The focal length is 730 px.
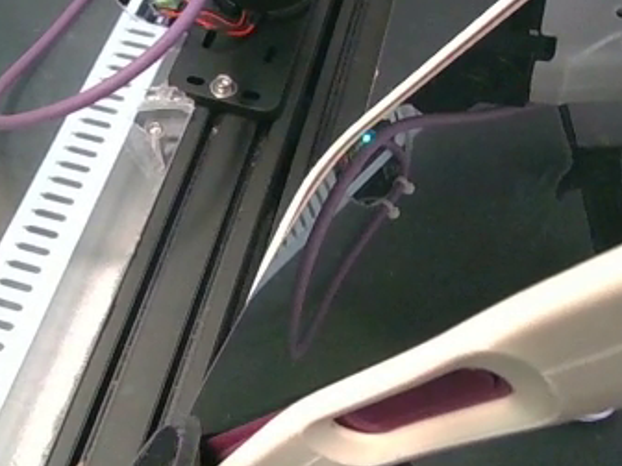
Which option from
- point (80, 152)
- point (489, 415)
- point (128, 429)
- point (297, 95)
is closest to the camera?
point (489, 415)

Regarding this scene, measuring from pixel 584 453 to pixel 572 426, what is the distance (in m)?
0.013

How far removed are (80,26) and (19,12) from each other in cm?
4.3

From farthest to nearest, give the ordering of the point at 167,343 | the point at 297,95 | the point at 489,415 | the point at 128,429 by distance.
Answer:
the point at 297,95, the point at 167,343, the point at 128,429, the point at 489,415

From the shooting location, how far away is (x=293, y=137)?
43.6 cm

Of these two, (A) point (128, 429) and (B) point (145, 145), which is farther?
(B) point (145, 145)

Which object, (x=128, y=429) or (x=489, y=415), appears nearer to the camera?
(x=489, y=415)

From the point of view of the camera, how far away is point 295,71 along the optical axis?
453mm

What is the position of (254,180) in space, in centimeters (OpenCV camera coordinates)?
(-3.3, -3.0, 41.5)

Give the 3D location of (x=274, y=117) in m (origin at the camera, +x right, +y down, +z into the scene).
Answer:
(-0.022, -0.070, 0.433)

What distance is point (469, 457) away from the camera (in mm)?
352

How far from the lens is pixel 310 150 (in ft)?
1.414

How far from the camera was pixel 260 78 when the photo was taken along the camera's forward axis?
0.439 meters

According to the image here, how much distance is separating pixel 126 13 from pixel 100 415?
264 mm

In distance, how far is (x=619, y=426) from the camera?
368 mm

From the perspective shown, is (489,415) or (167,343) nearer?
(489,415)

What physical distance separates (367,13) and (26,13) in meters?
0.227

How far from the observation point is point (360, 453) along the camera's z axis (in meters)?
0.070

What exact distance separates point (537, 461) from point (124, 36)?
1.123ft

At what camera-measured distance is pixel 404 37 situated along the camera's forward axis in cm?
48.4

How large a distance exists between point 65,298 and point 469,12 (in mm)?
329

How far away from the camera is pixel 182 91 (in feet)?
1.414

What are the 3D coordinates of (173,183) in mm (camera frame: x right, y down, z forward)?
(-79, -28, 407)
